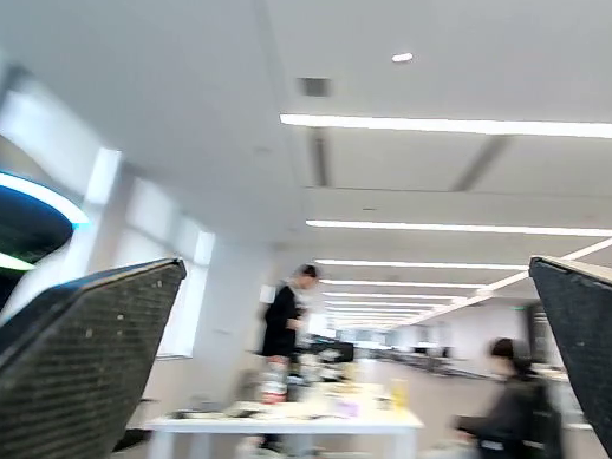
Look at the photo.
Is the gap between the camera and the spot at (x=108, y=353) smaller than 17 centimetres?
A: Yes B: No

A

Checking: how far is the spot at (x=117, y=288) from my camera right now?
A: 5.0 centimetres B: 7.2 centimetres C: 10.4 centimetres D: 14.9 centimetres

B

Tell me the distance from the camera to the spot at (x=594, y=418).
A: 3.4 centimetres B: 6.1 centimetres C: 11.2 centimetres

B

